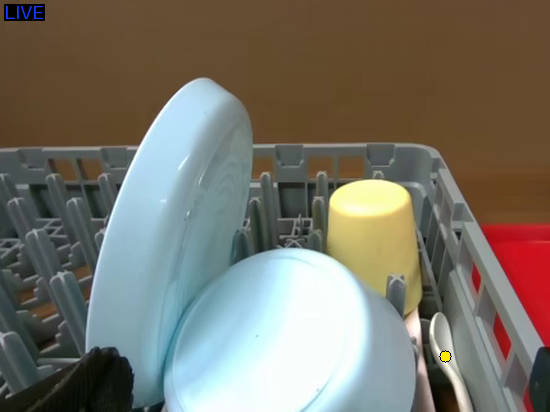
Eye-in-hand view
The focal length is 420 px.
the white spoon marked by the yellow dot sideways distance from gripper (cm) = right by 7.6
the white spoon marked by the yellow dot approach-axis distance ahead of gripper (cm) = 13.7
